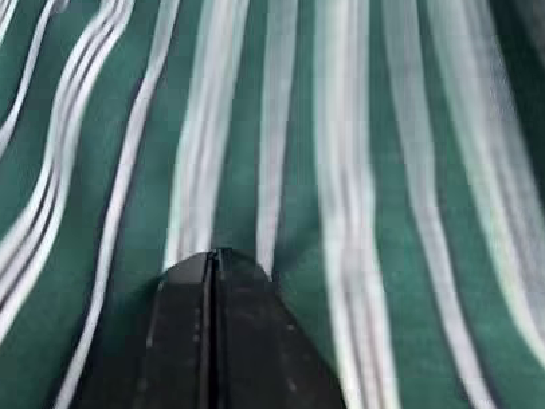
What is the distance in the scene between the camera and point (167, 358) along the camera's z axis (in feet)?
0.19

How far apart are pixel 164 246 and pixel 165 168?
0.89 inches

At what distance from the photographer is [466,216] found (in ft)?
0.32

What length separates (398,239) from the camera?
0.09 metres

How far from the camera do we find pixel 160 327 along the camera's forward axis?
63mm

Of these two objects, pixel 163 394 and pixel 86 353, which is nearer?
pixel 163 394

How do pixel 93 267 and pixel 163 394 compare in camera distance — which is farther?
pixel 93 267

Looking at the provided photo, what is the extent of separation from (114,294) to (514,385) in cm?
8.1

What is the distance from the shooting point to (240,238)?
9.3 centimetres

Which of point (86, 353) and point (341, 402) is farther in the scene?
point (86, 353)

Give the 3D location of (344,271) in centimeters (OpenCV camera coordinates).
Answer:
(1.5, 1.5, 9.0)

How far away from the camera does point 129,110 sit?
0.359 feet

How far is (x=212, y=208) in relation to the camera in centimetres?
9.9

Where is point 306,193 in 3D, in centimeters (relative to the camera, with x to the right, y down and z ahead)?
(0.8, -0.3, 10.2)

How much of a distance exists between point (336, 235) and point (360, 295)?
0.01m

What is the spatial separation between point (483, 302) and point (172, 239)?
67mm

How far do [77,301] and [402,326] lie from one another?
0.07 m

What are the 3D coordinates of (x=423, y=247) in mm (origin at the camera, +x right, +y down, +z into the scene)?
(33, 10, 93)

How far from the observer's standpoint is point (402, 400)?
78 mm

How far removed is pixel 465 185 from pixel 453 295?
1.05 inches

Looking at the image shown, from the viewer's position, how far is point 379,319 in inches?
3.35
